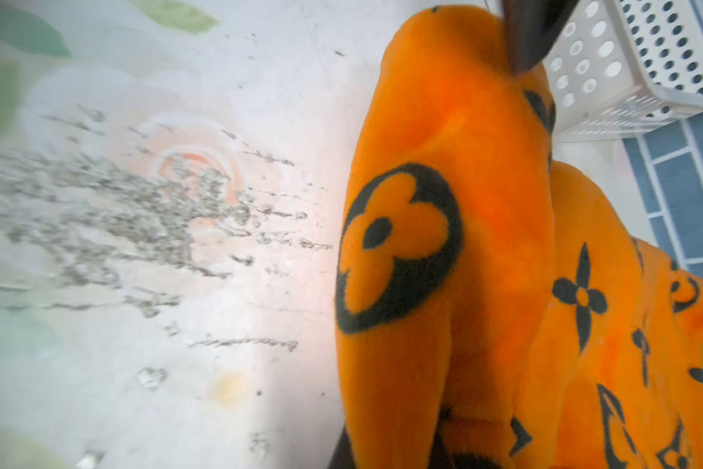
- Gripper-to-white perforated basket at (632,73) alignment offset, please. In inches, please.
- right: 7.4 in, up: 4.1 in
- Question for the scene: gripper goes 3.1 in ahead in its facing direction — is the white perforated basket still beyond it? Reply YES or NO.
- YES
